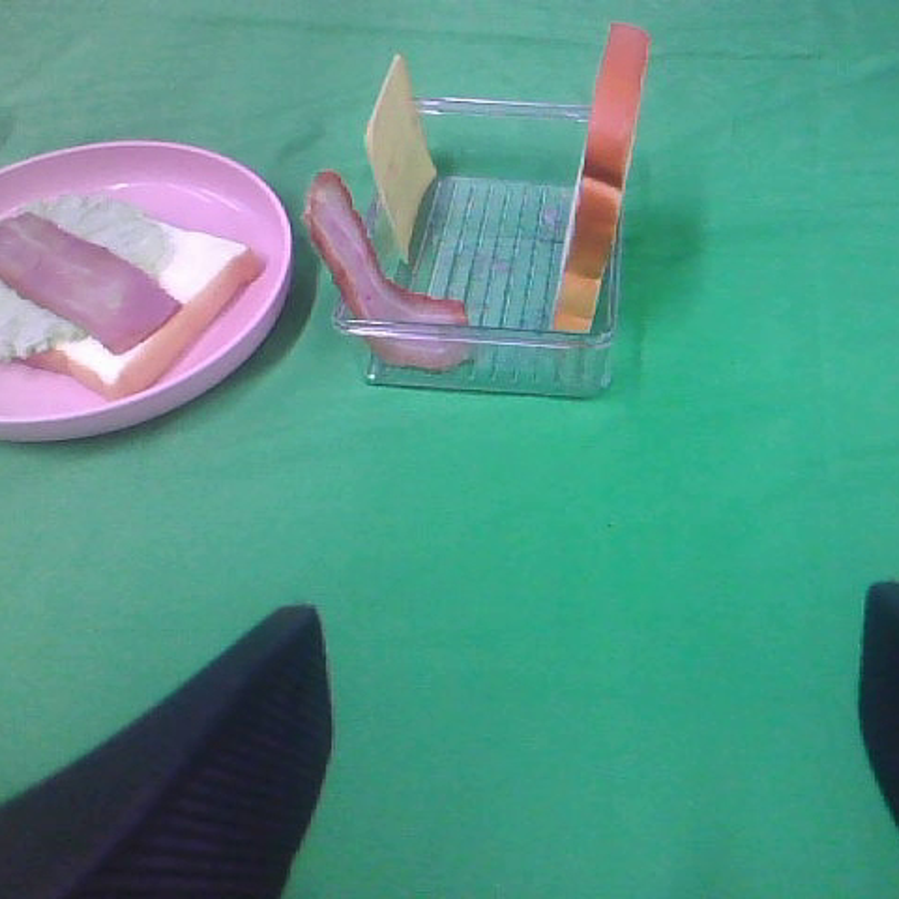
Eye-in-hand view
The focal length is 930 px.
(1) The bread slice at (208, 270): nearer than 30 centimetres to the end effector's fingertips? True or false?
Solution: False.
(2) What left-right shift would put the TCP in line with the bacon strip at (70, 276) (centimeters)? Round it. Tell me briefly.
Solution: 25 centimetres to the left, more or less.
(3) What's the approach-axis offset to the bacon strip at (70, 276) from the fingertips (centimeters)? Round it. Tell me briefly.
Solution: 37 centimetres ahead.
